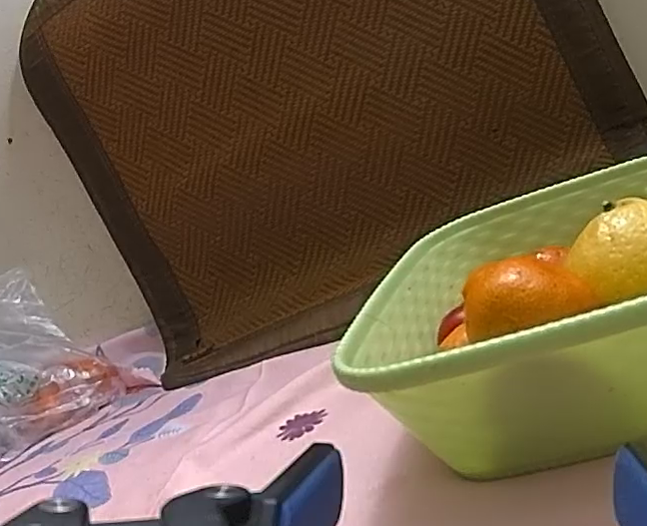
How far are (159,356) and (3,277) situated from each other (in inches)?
6.22

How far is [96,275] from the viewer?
0.607 meters

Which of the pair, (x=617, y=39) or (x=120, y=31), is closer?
(x=617, y=39)

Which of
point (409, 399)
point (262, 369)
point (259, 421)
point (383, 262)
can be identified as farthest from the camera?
point (383, 262)

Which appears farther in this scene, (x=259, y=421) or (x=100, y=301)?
(x=100, y=301)

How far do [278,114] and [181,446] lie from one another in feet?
0.773

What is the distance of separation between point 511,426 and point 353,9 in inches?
13.46

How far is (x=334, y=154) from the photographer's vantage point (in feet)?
1.652

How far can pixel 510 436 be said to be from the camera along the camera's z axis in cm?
21.5

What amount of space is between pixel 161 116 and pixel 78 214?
0.395ft

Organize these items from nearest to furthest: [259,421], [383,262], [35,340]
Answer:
[259,421], [383,262], [35,340]

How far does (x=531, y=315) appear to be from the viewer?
0.697 ft

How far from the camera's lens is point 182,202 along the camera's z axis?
54.9 cm

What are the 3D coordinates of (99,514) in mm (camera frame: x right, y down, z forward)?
(-116, 122, 346)

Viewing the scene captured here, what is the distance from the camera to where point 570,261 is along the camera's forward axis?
0.230m

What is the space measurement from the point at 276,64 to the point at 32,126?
225mm

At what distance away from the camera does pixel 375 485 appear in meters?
0.261

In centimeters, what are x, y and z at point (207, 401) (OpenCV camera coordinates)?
(-7.2, 8.3, 44.5)

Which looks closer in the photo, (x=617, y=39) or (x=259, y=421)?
(x=259, y=421)

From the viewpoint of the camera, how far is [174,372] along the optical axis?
0.531 meters

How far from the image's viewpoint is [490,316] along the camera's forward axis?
21.9 centimetres

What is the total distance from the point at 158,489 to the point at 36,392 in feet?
0.796

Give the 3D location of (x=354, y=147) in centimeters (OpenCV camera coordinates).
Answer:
(2.0, -7.8, 49.8)
